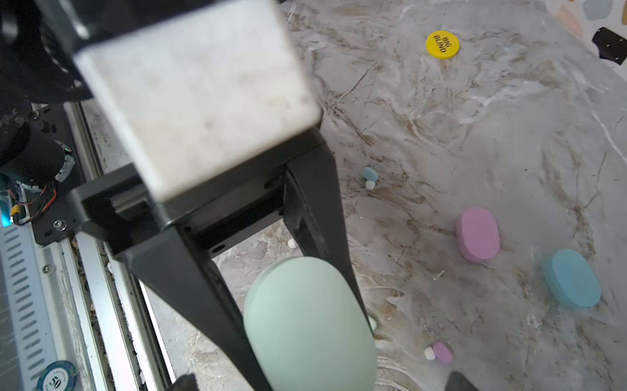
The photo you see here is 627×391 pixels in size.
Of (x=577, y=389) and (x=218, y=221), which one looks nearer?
(x=218, y=221)

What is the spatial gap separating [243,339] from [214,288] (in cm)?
2.0

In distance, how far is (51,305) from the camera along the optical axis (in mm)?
349

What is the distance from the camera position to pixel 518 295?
329mm

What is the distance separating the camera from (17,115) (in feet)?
1.10

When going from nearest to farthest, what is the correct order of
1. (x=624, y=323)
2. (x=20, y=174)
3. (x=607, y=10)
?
(x=624, y=323) → (x=20, y=174) → (x=607, y=10)

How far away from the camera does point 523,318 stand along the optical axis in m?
0.32

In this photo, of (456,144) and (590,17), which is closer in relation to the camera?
(456,144)

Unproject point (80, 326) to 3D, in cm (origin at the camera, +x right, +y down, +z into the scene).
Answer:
(-26.4, 14.0, 33.9)

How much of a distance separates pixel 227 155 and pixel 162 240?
72 millimetres

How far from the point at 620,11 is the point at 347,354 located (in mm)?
621

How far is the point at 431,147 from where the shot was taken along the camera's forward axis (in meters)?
0.41

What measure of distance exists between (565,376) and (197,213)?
396mm

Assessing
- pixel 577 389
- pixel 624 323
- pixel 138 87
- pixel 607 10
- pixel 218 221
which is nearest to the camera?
pixel 138 87

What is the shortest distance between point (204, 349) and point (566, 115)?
0.55 m

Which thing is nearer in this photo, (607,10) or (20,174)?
(20,174)

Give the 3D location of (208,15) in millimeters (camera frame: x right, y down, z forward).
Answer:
(-15, -24, 45)

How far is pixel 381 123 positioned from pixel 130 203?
372 millimetres

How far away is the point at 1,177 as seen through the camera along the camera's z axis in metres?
0.42

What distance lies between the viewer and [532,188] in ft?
1.24

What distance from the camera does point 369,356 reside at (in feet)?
0.36

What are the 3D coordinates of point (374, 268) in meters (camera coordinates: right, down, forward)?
(0.073, 0.082, 0.350)

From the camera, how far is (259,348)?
4.11 inches
